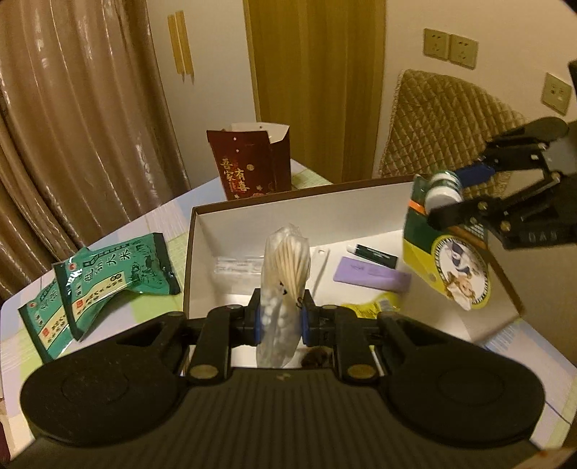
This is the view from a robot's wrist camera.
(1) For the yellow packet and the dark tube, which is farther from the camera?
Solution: dark tube
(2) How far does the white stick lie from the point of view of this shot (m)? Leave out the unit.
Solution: 0.433
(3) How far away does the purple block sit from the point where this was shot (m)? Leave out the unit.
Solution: 0.379
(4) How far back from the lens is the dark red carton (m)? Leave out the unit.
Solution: 0.426
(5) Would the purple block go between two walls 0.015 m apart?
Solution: nope
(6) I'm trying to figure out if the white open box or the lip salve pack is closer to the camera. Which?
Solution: lip salve pack
